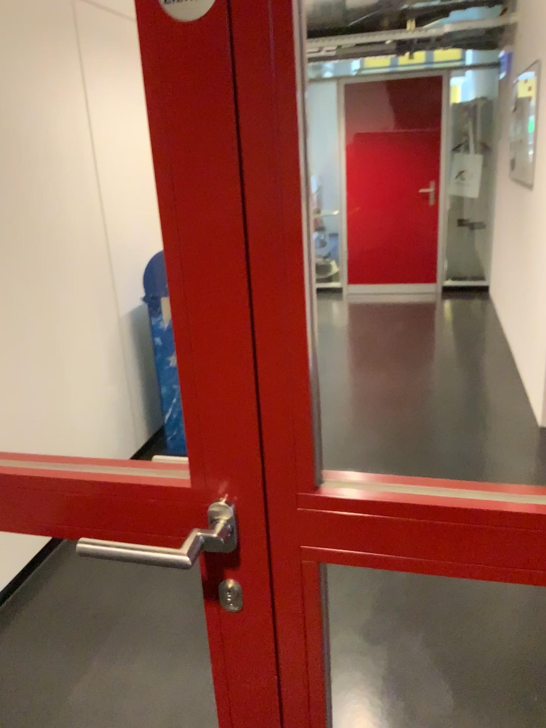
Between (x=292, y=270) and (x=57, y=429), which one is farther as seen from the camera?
(x=57, y=429)

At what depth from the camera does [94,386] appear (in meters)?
2.75

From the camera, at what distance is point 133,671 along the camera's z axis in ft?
6.13

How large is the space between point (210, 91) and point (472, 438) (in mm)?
1186

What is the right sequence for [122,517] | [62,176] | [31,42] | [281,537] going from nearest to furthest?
[281,537]
[122,517]
[31,42]
[62,176]

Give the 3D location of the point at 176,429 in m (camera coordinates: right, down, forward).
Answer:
(-0.52, 0.36, 3.25)

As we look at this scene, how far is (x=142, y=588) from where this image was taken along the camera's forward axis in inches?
87.6

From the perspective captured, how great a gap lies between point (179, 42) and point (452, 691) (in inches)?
70.8

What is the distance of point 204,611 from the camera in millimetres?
796

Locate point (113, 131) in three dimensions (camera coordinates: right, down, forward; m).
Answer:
(-0.75, -1.08, 2.85)

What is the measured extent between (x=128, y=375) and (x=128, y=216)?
2.58 feet

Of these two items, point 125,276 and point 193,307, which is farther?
point 125,276

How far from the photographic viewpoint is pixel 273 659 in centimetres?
78

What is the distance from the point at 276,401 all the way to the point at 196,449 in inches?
4.8

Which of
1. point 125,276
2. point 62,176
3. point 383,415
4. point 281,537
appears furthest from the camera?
point 125,276

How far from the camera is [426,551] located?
68cm

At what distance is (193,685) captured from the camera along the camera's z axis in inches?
70.7

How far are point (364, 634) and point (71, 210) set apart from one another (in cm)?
197

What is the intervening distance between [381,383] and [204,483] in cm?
92

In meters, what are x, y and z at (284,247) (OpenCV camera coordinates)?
(0.01, -0.11, 0.60)

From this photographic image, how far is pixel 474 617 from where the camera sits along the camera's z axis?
2.01 m

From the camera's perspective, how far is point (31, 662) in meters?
1.92

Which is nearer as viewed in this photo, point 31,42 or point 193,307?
point 193,307
